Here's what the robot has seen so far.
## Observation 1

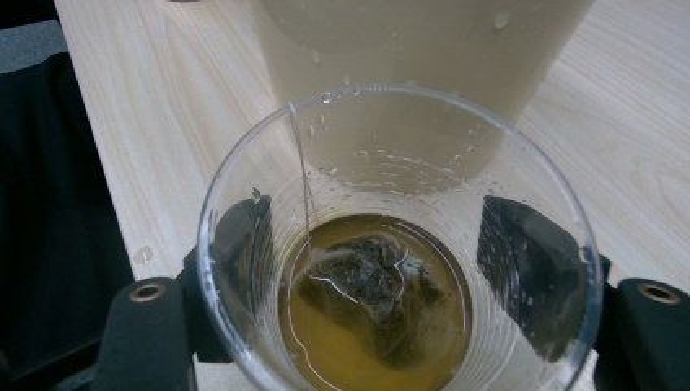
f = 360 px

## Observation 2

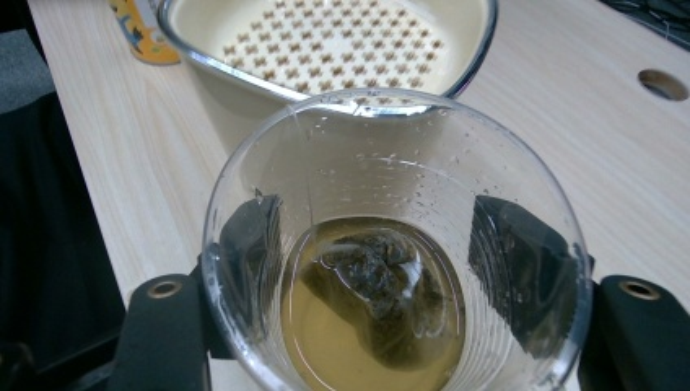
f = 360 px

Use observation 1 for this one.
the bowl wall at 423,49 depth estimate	106 millimeters
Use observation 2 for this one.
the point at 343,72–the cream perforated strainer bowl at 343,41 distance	25 millimeters
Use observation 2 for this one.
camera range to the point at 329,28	197 millimeters
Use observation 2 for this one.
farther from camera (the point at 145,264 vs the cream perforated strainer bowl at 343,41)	the point at 145,264
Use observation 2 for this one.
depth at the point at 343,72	178 millimeters
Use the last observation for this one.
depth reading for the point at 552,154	299 millimeters
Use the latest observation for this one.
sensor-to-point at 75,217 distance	311 millimeters
